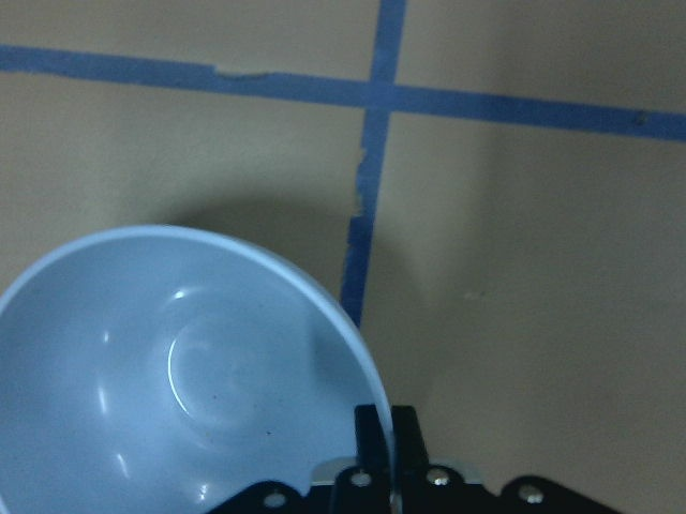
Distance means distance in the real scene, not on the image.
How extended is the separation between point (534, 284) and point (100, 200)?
7.13 inches

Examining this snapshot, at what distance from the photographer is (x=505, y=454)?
8.40 inches

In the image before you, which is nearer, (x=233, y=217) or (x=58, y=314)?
(x=58, y=314)

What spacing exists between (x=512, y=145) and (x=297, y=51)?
0.091 metres

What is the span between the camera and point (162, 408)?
0.196 m

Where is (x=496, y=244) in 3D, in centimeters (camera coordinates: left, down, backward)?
(-6.0, -0.5, -19.9)

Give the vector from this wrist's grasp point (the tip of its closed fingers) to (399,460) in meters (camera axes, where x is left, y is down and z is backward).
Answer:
(-0.001, -0.007, 0.037)

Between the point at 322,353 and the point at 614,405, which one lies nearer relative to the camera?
the point at 322,353

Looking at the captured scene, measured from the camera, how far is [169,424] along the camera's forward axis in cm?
19.6

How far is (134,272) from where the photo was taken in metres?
0.172

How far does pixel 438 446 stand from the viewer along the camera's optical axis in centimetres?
21.3

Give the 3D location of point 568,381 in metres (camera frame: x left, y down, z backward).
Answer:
(-0.092, 0.053, -0.207)

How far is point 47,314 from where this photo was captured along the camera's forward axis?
6.44 inches

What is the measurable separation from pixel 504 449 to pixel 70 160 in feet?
0.716

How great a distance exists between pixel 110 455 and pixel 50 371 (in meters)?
0.040

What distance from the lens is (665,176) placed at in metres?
0.194

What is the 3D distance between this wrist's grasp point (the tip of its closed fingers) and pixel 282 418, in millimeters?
53

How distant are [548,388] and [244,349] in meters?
0.126

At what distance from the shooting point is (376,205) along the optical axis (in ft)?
0.653

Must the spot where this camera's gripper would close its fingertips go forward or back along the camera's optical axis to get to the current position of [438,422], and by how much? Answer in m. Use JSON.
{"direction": "forward", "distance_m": 0.052}

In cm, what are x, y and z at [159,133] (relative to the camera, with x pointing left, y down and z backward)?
(7.6, -4.9, -19.9)

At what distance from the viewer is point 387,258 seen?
0.202 meters

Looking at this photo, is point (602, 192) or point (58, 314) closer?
point (58, 314)

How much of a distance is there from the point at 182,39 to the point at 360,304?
5.01 inches

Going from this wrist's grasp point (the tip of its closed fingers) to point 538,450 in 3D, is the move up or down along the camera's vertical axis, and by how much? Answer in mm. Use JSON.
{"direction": "down", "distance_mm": 25}
